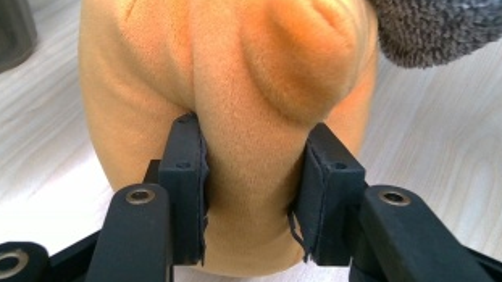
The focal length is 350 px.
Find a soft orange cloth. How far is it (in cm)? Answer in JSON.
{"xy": [230, 26], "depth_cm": 7.9}
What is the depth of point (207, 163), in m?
0.090
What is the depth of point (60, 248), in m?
0.166
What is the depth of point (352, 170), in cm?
7.5
